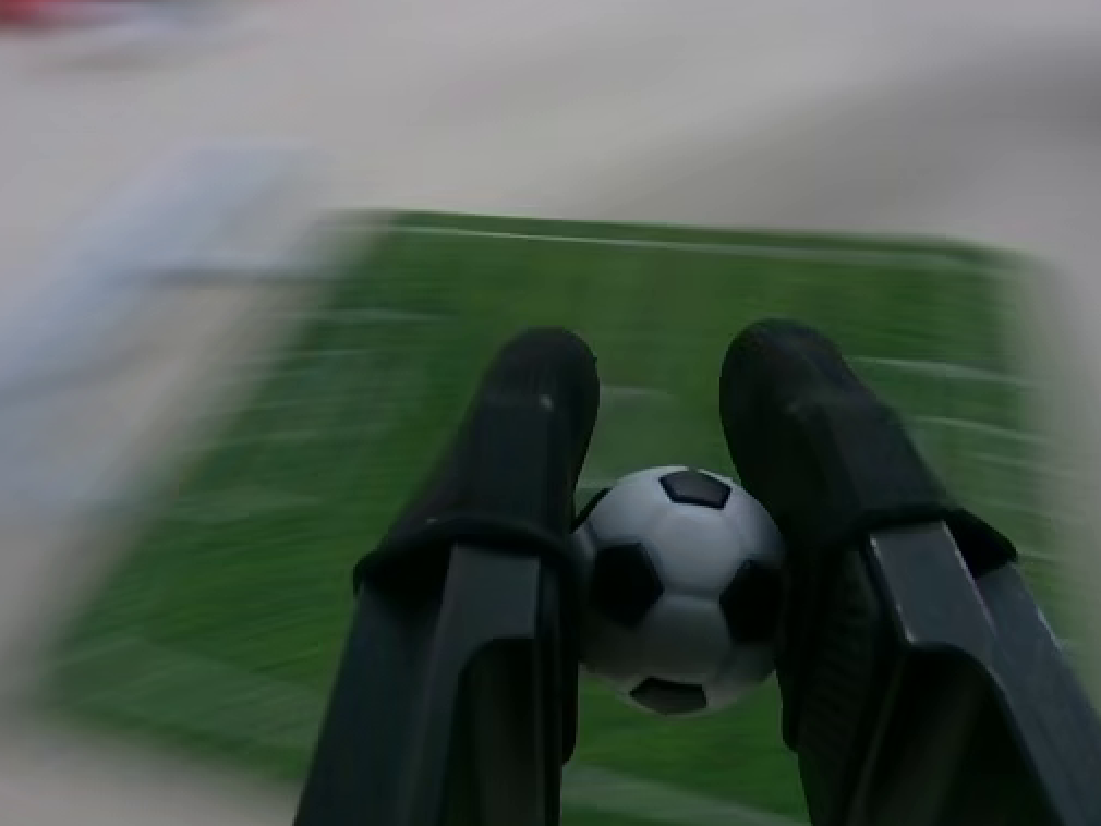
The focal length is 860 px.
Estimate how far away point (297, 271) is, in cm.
30.6
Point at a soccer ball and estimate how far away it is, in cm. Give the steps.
Pixel: (681, 589)
Opposite edges: (679, 467), (679, 713)
Span in the image = 713 - 467 = 246 px
Actual span: about 2.2 cm
Distance from the camera = focal length * actual span / span in the image = 860 * 2.2 / 246 = 7.7 cm
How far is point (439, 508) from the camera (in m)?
0.07
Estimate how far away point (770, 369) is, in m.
0.09
